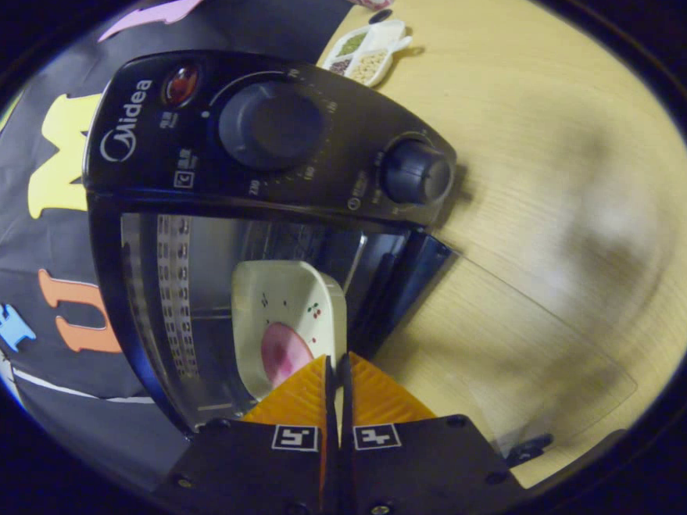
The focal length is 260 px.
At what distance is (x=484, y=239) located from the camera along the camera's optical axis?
0.504 ft

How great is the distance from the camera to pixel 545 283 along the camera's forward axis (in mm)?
119

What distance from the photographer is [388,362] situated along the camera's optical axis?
0.217m

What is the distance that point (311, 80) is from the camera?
68mm

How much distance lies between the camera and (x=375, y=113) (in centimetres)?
9.1

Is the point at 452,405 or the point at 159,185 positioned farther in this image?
the point at 452,405

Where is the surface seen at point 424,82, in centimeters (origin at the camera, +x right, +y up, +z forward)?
(8.0, 18.9, 17.3)

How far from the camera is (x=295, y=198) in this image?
94mm

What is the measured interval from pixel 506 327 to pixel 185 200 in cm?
19.3

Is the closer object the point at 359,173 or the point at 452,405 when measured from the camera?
the point at 359,173

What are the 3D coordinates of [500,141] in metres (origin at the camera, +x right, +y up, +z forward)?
(0.113, 0.094, 0.134)

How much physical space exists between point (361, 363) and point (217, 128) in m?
0.141

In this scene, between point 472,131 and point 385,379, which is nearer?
point 385,379

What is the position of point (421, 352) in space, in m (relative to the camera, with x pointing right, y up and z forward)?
(0.067, -0.090, 0.191)

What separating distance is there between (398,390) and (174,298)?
199 mm

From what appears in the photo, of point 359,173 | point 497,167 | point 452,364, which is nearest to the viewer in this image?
point 359,173

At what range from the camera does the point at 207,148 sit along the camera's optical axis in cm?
6.3

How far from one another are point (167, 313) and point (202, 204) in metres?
0.179

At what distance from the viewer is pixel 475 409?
0.142 m

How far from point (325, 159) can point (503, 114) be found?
15.2cm

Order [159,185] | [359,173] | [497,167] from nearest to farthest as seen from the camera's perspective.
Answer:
[159,185] < [359,173] < [497,167]

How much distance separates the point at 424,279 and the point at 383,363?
117 mm

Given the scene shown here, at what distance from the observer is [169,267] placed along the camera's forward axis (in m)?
0.169
